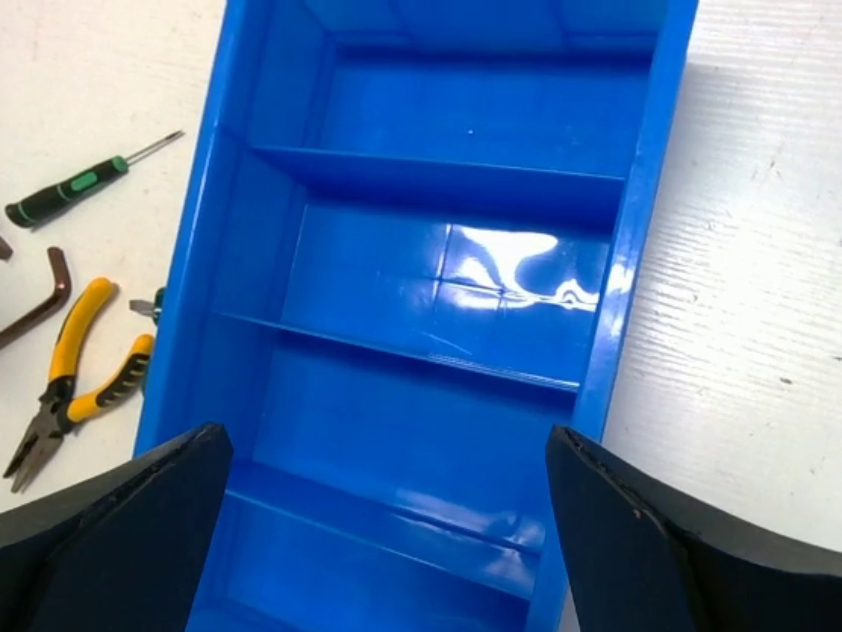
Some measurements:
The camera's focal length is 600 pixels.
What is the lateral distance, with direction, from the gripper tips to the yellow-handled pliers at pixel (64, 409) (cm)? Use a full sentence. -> The off-center distance of the yellow-handled pliers at pixel (64, 409) from the gripper centerline is 23 cm to the left.
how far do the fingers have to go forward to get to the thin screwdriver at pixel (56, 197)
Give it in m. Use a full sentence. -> In the gripper's forward direction, the gap from the tips to the thin screwdriver at pixel (56, 197) measures 0.27 m.
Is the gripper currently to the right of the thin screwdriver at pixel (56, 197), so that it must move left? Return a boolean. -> true
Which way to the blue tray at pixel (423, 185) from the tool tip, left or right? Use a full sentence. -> The blue tray at pixel (423, 185) lies to the gripper's right.
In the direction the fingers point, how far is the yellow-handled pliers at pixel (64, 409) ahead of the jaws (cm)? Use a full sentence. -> The forward offset of the yellow-handled pliers at pixel (64, 409) from the gripper's fingertips along the approach axis is 15 cm.
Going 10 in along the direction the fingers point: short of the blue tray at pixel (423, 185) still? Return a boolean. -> false
